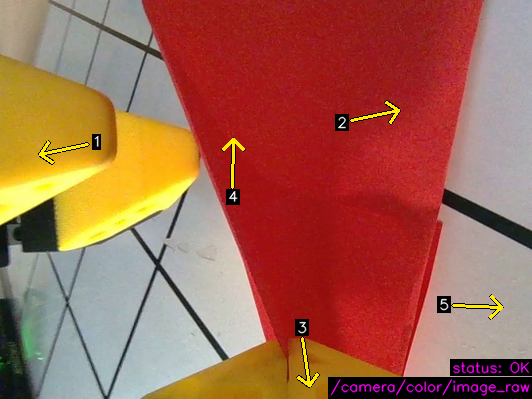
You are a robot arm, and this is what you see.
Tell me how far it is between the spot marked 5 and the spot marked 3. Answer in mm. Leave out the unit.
56
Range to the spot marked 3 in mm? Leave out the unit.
66
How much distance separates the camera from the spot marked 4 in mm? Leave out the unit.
119
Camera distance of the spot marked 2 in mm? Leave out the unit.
110
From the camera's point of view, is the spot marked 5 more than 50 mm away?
yes
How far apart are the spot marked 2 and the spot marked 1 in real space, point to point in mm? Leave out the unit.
89
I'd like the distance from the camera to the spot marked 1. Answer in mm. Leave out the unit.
72
